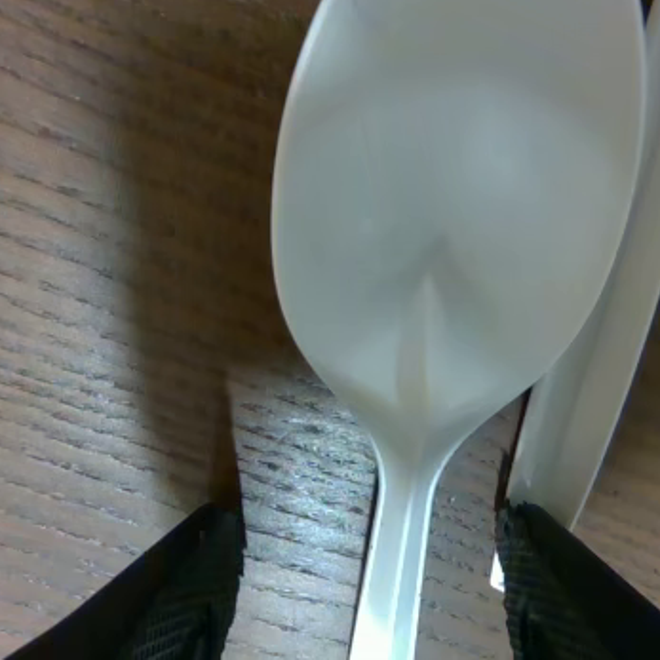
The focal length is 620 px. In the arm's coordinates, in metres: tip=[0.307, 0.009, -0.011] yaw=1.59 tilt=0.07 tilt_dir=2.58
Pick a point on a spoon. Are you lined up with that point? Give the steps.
Spoon: pixel (465, 115)
Where the gripper would land: (355, 526)
Offset right in the picture ≈ 0.011 m
Offset up in the picture ≈ 0.063 m
Picture right, in the arm's axes = (cos(yaw), sin(yaw)) = (cos(1.59), sin(1.59)) = (-0.019, 1.000)
Picture up, in the arm's axes = (-sin(yaw), cos(yaw)) = (-1.000, -0.019)
Move = offset right × picture right + offset up × picture up = 0.011 × (-0.019, 1.000) + 0.063 × (-1.000, -0.019) = (-0.063, 0.010) m
Target = tip + move = (0.307, 0.009) + (-0.063, 0.010) = (0.244, 0.019) m
Distance to move = √((-0.063)² + 0.010²) = 0.064 m
Lined up (within 0.02 m)? 0.064 ≥ 0.02, so no
